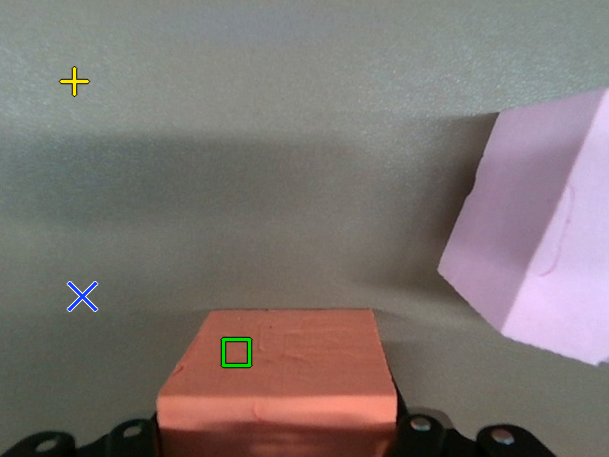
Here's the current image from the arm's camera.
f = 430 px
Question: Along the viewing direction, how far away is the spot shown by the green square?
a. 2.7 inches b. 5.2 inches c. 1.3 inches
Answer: b. 5.2 inches

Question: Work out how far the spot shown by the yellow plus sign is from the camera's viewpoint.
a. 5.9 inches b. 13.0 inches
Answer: a. 5.9 inches

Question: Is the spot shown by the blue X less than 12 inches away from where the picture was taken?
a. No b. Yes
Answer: b. Yes

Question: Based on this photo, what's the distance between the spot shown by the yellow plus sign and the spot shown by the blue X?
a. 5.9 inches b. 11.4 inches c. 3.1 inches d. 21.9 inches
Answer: c. 3.1 inches

